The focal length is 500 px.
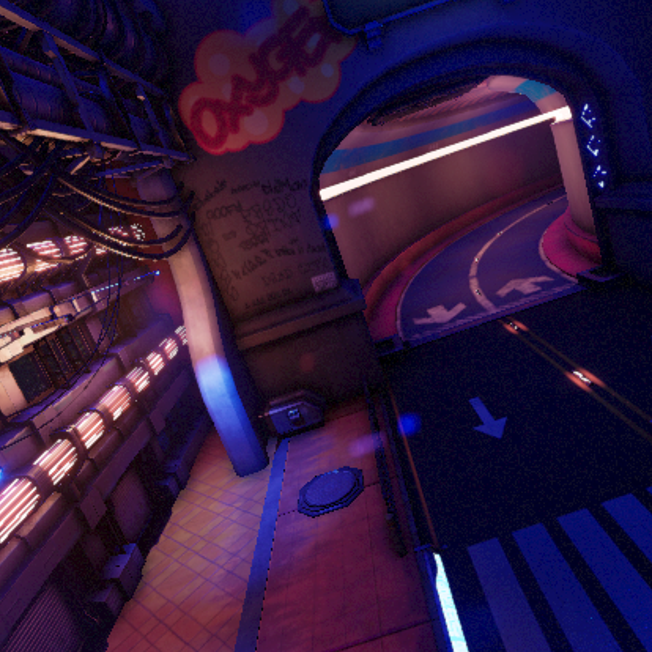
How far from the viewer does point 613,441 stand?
42.2 feet

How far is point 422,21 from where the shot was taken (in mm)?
17488

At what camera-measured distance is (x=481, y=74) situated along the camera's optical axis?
22261 millimetres

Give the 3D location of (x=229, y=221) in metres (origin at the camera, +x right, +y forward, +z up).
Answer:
(-3.64, 19.51, 4.05)

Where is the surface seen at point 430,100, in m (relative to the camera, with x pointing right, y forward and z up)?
(5.51, 25.53, 11.83)

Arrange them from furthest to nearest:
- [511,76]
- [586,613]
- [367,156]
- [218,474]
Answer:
[367,156] > [511,76] > [218,474] > [586,613]

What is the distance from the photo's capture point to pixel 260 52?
704 inches

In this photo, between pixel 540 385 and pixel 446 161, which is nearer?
pixel 540 385

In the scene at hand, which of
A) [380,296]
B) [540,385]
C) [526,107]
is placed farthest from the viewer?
[526,107]

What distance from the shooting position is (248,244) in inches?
777

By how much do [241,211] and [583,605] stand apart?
52.8 feet

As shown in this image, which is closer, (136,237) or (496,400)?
(496,400)

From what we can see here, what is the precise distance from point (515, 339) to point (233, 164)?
44.3ft

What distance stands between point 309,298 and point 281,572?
10.4 meters

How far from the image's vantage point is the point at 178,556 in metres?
14.9

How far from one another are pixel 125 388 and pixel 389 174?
1362 inches

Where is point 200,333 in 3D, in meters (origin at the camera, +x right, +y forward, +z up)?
(-4.20, 17.57, -0.20)

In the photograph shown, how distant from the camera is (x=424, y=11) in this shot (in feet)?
57.1

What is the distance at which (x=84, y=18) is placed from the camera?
11.5m

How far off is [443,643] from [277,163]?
15.8 m

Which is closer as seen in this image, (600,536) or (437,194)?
(600,536)

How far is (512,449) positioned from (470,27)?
1472cm

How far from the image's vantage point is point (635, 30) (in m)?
17.4
